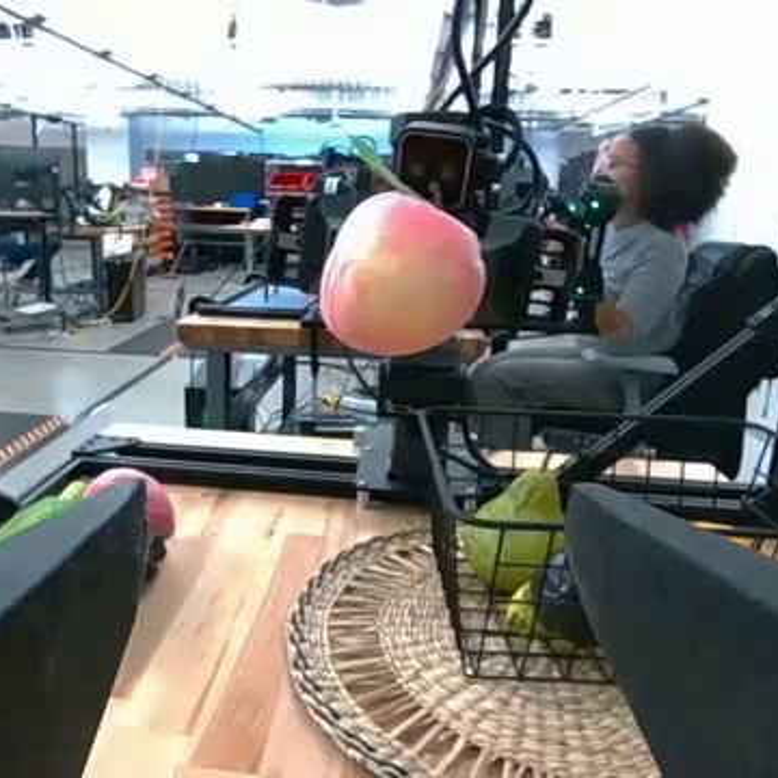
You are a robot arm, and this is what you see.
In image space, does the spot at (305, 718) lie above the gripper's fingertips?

No.

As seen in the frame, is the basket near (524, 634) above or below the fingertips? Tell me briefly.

The basket near (524, 634) appears below the fingertips in the frame.

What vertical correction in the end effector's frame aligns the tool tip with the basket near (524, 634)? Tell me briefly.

Move the gripper 25.4 centimetres down.

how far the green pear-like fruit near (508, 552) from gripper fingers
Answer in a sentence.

The distance separating the green pear-like fruit near (508, 552) from the fingertips is 40.7 centimetres.

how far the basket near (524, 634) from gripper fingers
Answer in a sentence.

The distance separating the basket from the fingertips is 40.5 centimetres.

